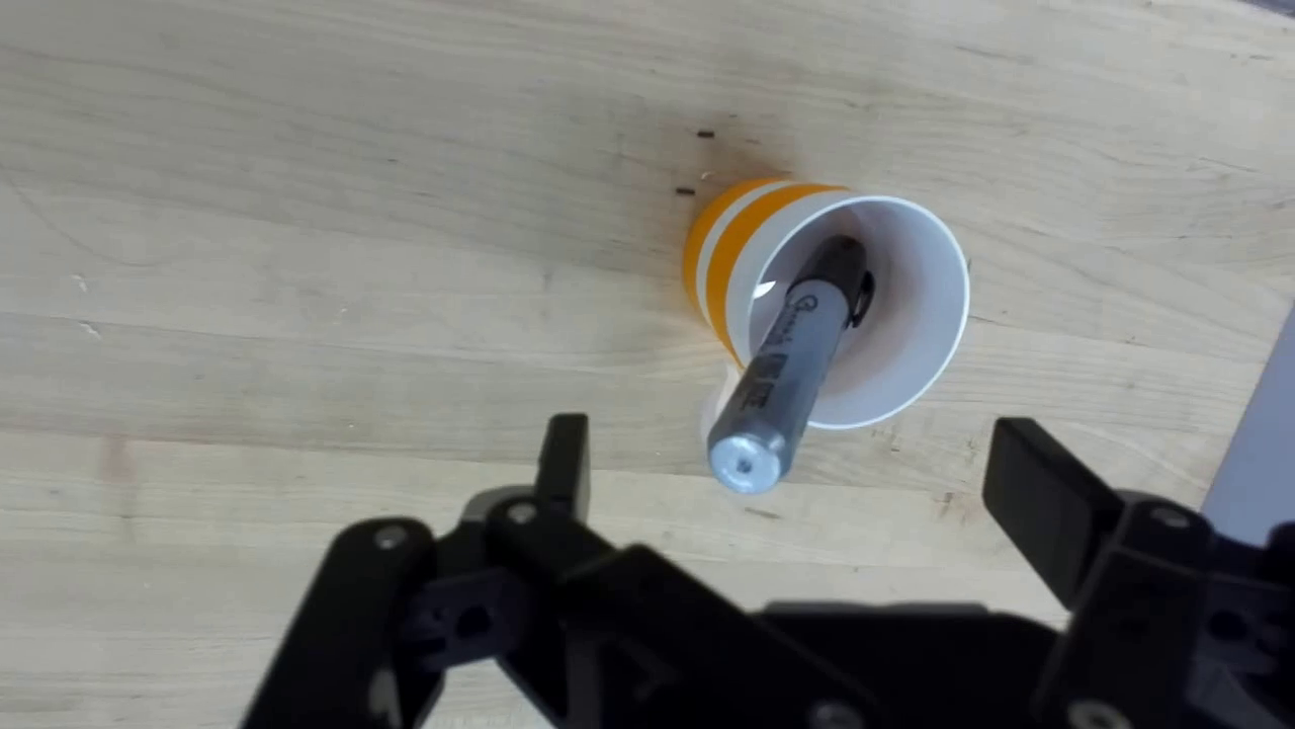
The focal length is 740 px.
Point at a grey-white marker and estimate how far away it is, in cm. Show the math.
Position in the image: (785, 366)
Endpoints: (760, 348), (825, 379)
Size in pixels = sqrt((825 - 760)^2 + (379 - 348)^2) = 72 px
Real size: about 1.9 cm
Distance from the camera = focal length * real size / size in pixels = 740 * 1.9 / 72 = 19.5 cm
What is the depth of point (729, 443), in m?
0.17
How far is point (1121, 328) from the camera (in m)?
0.35
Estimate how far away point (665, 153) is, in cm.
27.3
